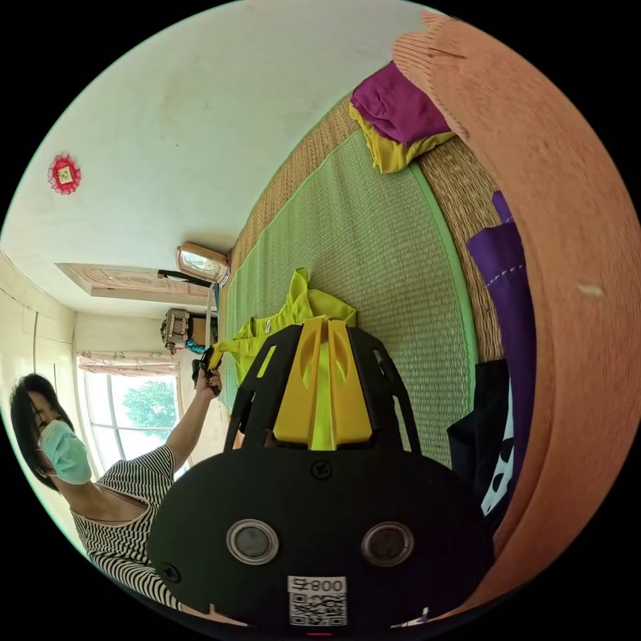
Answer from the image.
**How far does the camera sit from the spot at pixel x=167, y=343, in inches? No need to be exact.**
Around 77 inches

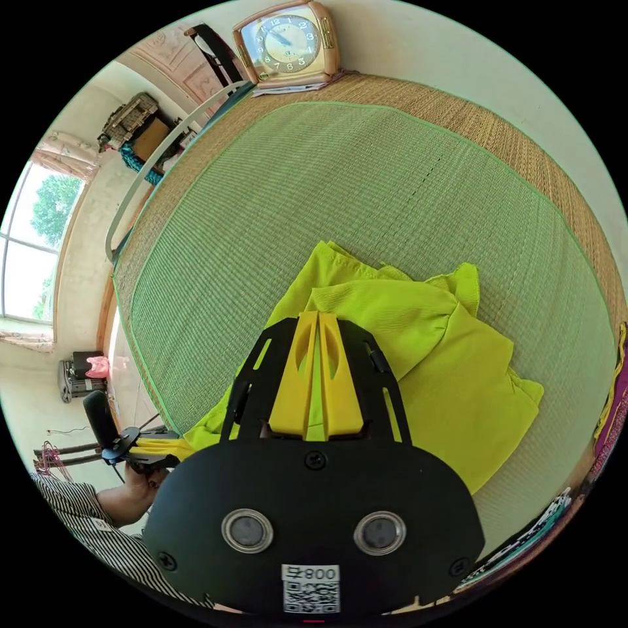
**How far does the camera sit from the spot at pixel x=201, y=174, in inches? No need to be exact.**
Around 12 inches

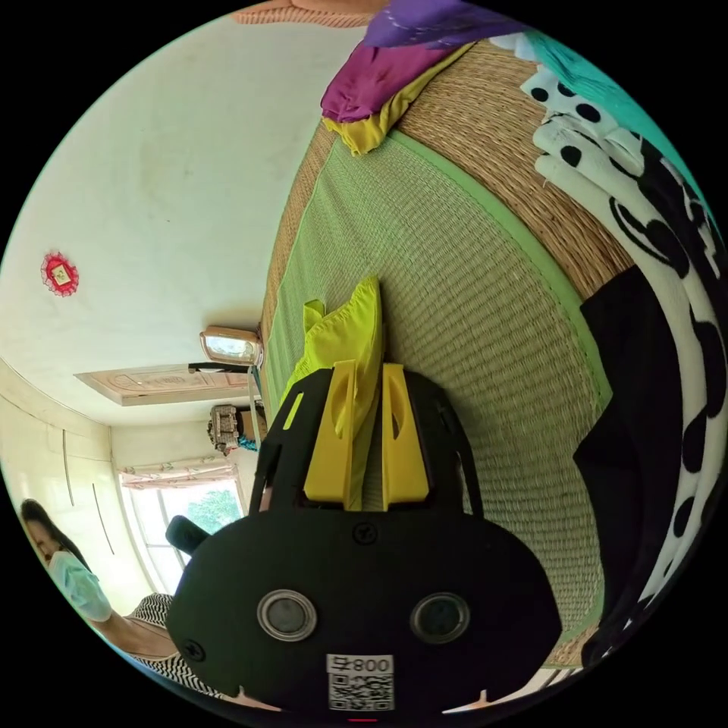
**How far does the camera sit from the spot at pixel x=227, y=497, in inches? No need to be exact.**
Around 98 inches

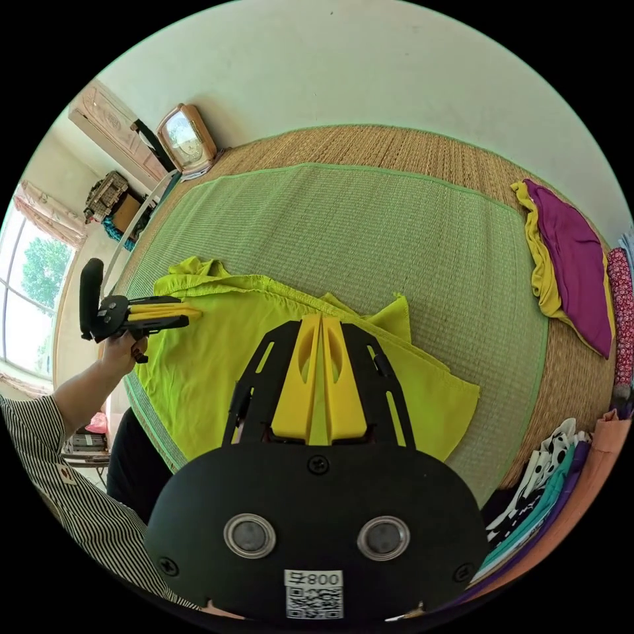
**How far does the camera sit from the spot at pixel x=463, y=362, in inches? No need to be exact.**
Around 7 inches

